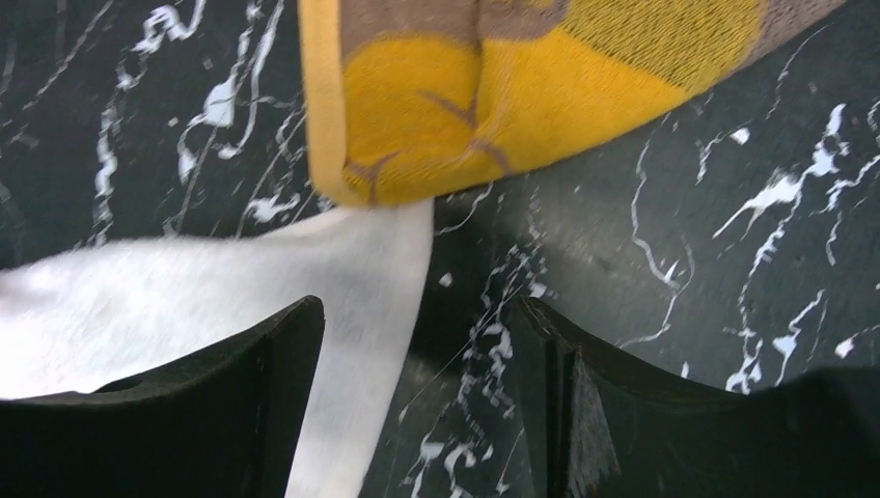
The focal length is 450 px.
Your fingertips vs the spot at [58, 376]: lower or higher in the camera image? Higher.
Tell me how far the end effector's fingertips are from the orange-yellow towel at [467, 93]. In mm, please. 80mm.
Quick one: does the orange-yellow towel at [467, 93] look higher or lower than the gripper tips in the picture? Higher.
